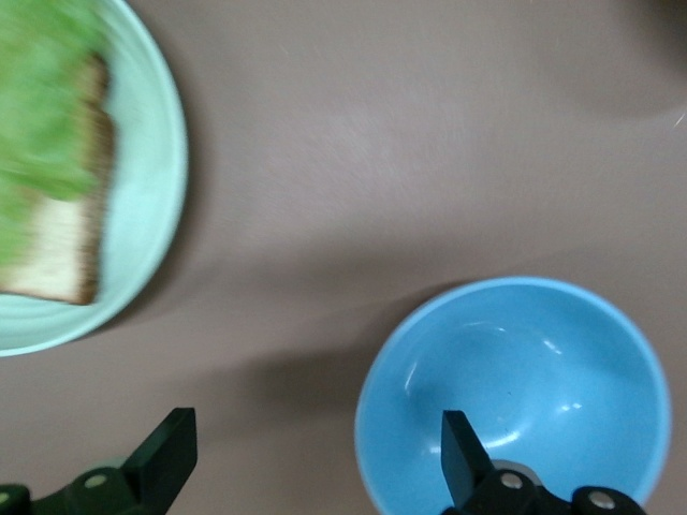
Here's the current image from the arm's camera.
distant one of the blue bowl near (x=510, y=403), pixel (x=78, y=79) = the blue bowl near (x=510, y=403)
camera depth of pixel (x=592, y=335) = 0.192 m
pixel (x=248, y=170) range from camera = 0.220 m
relative depth pixel (x=456, y=277) wrt pixel (x=597, y=324) = 0.037 m
